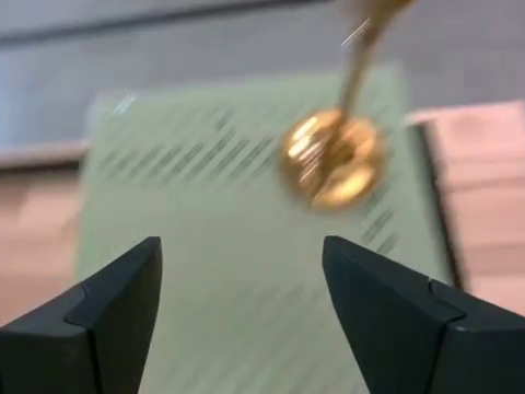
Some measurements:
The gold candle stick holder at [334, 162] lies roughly 0.136 m from the fingertips.
